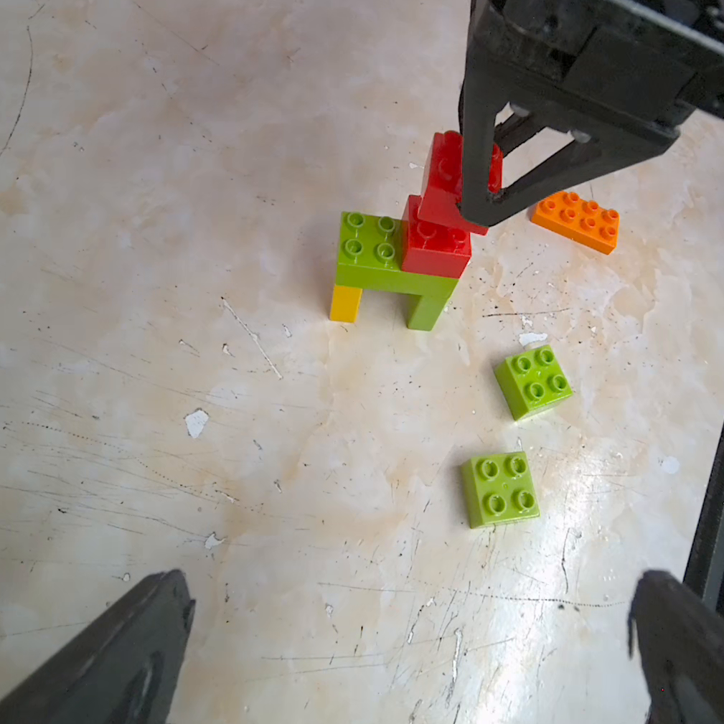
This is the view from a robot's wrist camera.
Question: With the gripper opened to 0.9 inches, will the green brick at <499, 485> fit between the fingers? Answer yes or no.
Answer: No

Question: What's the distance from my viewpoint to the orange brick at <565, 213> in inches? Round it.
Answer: 14 inches

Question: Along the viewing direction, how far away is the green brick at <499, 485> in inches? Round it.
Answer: 10 inches

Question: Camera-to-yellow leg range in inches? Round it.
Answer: 11 inches

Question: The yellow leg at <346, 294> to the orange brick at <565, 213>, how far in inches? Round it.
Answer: 7 inches

